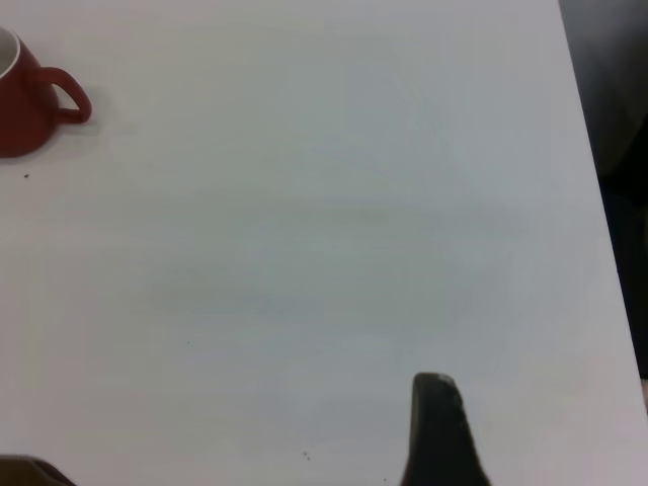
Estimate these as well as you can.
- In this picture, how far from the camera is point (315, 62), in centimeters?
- 62.5 cm
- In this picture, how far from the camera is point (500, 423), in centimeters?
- 45.4 cm
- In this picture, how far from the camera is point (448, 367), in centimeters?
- 47.4 cm
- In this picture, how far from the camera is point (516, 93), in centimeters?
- 60.7 cm
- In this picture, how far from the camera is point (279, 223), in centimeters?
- 53.5 cm
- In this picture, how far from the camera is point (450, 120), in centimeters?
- 59.0 cm
